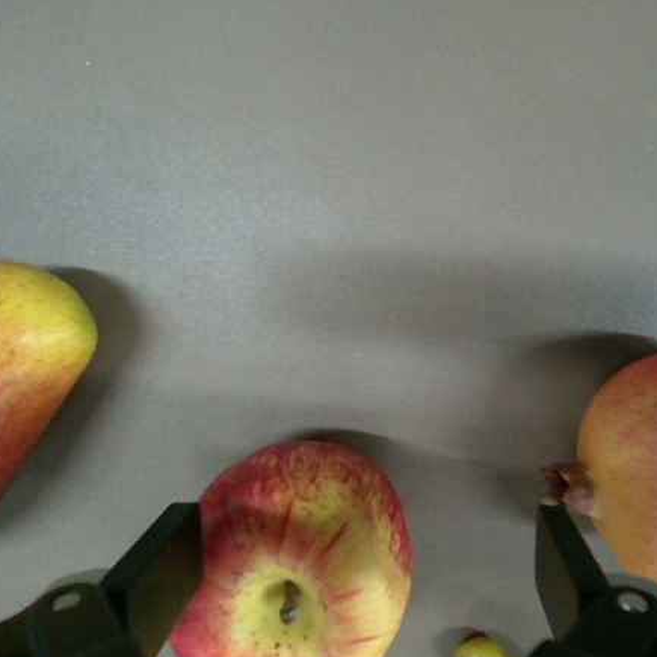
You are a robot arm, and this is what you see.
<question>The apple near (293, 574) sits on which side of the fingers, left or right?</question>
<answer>left</answer>
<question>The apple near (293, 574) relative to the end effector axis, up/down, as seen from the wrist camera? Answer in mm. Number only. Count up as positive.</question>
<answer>-4</answer>
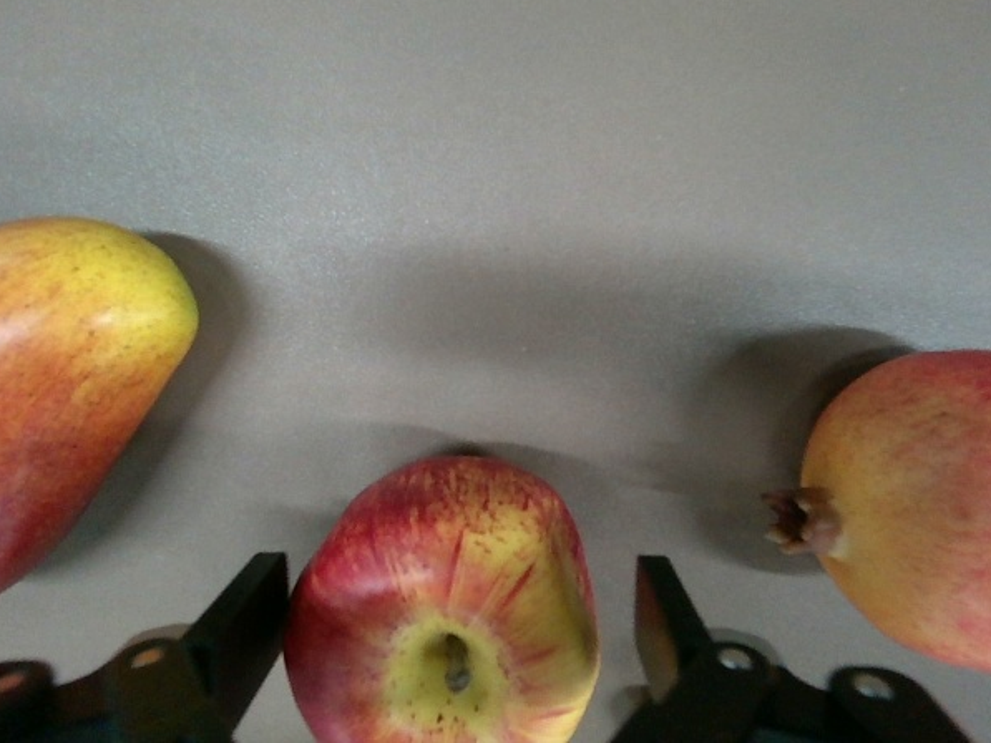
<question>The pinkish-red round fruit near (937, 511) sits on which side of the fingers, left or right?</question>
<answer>right</answer>
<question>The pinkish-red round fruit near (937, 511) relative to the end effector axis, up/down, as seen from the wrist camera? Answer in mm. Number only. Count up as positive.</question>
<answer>33</answer>
